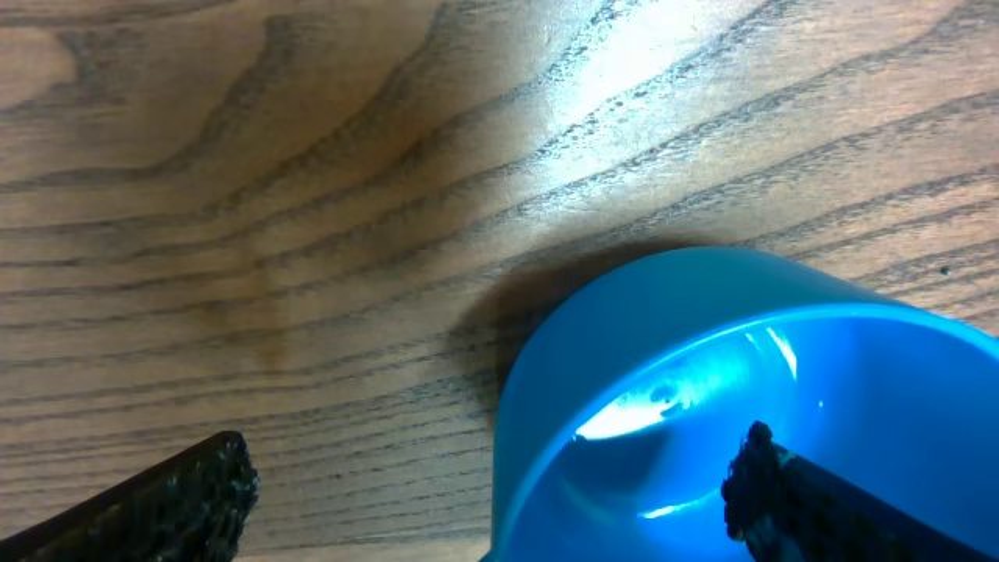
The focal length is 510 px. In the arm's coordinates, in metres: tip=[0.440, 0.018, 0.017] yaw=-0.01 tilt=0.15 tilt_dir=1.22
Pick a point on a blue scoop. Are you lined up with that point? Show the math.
Blue scoop: pixel (626, 353)
Going straight down, the gripper lands at: (492, 394)
Gap right in the picture: about 0.017 m
Gap up in the picture: about 0.030 m
Picture right, in the arm's axes = (cos(yaw), sin(yaw)) = (cos(-0.01), sin(-0.01)) = (1.000, -0.010)
Picture up, in the arm's axes = (-sin(yaw), cos(yaw)) = (0.010, 1.000)
Move = gap right * picture right + gap up * picture up = 0.017 * (1.000, -0.010) + 0.030 * (0.010, 1.000) = (0.017, 0.030) m
Goal = tip + move = (0.440, 0.018) + (0.017, 0.030) = (0.457, 0.048) m
Distance to move = sqrt(0.017^2 + 0.030^2) = 0.034 m
Lined up (within 0.02 m)? 0.034 >= 0.02, so no
